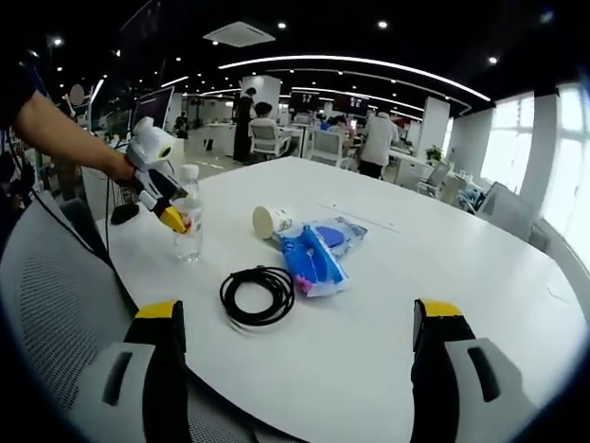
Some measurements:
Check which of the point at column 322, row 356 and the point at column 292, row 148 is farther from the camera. The point at column 292, row 148
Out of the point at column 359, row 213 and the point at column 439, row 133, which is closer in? The point at column 359, row 213
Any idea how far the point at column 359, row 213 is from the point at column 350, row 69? About 5.26 meters
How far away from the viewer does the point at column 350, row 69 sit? About 3.93 meters
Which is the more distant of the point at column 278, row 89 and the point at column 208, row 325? The point at column 278, row 89
